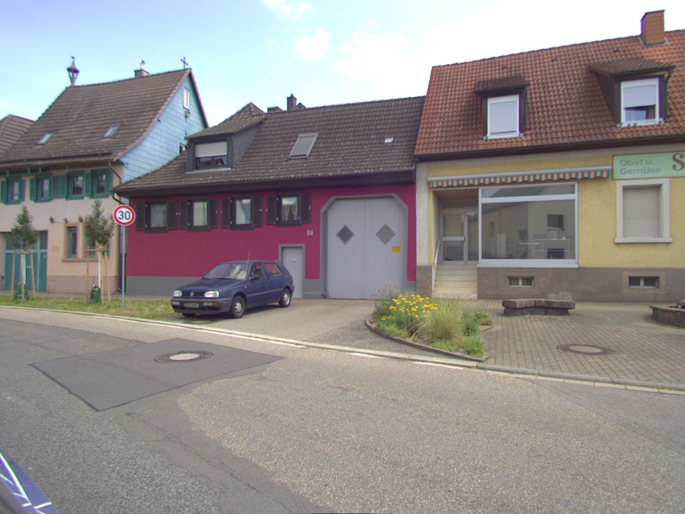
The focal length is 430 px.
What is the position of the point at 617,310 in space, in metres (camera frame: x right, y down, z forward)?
(7.13, 1.34, 11.00)

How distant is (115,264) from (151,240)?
2278mm

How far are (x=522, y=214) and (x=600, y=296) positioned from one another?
547 centimetres

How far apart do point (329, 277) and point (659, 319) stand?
10.0 meters

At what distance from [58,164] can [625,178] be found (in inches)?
885

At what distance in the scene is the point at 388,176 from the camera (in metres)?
14.5

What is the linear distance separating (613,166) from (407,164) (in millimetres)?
6215

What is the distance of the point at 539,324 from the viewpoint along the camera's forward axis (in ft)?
29.4

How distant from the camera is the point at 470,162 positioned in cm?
1415

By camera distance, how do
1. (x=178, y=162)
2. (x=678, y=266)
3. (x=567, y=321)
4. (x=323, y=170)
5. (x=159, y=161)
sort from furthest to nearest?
(x=159, y=161)
(x=178, y=162)
(x=323, y=170)
(x=678, y=266)
(x=567, y=321)

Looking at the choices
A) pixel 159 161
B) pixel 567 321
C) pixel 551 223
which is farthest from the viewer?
pixel 159 161

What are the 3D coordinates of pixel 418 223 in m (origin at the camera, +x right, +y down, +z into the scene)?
(2.64, -1.11, 14.71)

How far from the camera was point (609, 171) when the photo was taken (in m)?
12.7

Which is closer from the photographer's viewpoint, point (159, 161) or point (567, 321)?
point (567, 321)

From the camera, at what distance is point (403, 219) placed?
15162 millimetres

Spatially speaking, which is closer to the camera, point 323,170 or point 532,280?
point 532,280

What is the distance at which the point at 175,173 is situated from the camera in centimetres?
1868

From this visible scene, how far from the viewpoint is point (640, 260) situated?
1245 centimetres

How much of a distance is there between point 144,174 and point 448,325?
1827 centimetres

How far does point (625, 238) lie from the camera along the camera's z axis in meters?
12.6

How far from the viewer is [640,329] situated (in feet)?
26.3

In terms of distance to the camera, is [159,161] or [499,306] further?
[159,161]

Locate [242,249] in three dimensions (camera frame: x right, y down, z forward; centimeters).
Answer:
(-398, -28, 1699)
